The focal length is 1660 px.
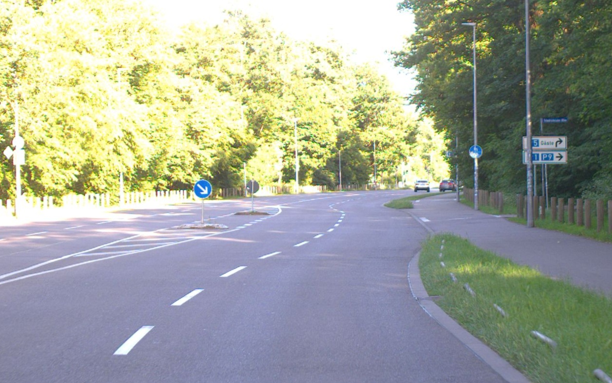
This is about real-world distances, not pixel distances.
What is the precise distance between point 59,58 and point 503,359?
61.4 metres

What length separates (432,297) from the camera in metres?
22.1

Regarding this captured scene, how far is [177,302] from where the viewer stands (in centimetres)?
2079

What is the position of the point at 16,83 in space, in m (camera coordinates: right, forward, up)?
(-12.01, 68.63, 4.44)

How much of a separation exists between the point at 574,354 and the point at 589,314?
3.29 meters

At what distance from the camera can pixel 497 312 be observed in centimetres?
1672

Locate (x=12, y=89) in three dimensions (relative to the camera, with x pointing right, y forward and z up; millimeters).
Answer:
(-13457, 76052, 4662)

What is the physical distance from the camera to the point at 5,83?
67.8 m

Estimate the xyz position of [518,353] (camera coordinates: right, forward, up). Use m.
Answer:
(1.86, 14.48, -1.41)

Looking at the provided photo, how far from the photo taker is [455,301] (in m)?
20.6

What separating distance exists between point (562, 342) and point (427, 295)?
850cm

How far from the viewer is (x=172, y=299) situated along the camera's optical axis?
21.6 m

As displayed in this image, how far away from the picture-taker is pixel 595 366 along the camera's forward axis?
12406 mm

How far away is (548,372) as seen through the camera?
12873 mm

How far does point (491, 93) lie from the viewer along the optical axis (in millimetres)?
77026
